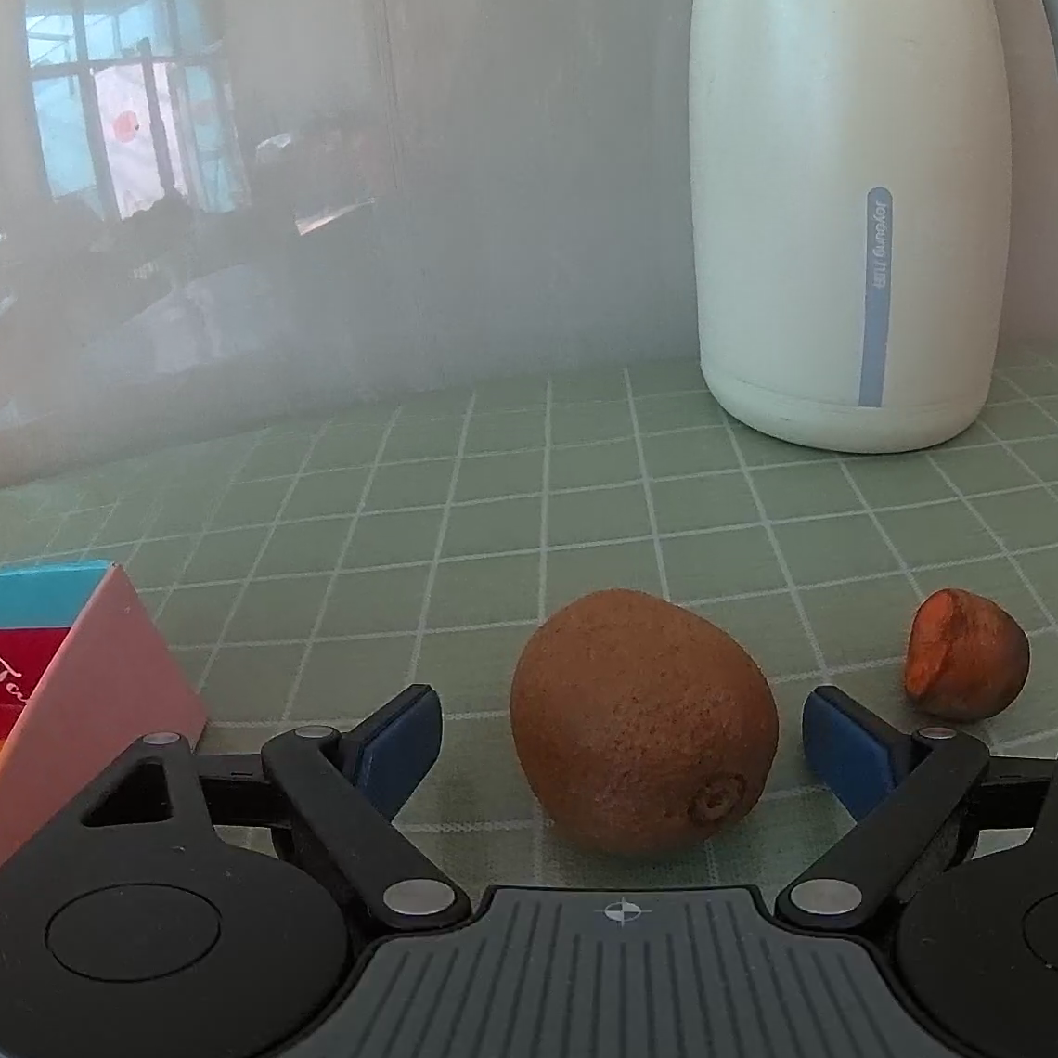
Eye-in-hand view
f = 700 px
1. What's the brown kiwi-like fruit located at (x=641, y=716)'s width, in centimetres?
~4.7 centimeters
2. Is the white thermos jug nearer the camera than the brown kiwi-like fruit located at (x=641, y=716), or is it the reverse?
The brown kiwi-like fruit
